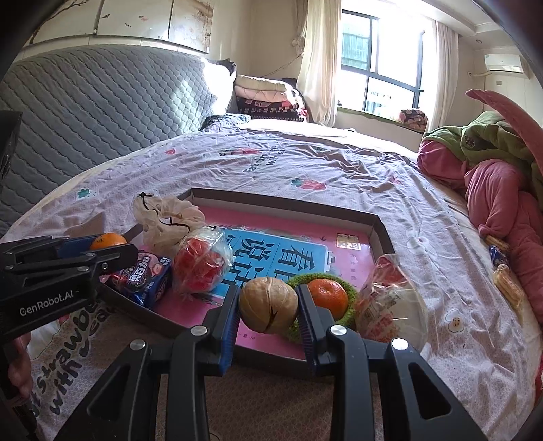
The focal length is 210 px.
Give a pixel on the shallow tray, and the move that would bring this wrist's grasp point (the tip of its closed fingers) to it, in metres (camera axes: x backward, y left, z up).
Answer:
(282, 203), offset (-0.177, -0.018, 0.088)

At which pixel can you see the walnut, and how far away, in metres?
(268, 304), 0.096 metres

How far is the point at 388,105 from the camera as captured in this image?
2.48 metres

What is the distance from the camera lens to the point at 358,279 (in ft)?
0.68

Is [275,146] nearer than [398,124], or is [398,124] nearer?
[275,146]

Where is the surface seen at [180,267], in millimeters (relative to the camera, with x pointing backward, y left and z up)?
(-155, 71, -24)

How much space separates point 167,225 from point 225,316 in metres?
0.15

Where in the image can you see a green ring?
(350, 290)

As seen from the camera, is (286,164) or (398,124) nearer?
(286,164)

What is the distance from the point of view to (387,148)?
0.87m

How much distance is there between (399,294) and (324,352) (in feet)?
0.23

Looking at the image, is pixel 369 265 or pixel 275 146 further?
pixel 275 146

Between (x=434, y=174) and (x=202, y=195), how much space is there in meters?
0.86

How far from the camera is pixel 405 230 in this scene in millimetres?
302

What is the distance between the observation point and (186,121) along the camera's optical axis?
3.317 feet

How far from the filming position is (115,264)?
118 mm

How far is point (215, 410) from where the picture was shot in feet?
0.34

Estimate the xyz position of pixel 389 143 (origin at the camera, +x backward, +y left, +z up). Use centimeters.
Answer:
(-113.7, -81.4, 63.8)

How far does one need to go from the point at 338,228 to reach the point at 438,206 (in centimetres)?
30.9

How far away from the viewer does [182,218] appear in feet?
0.75
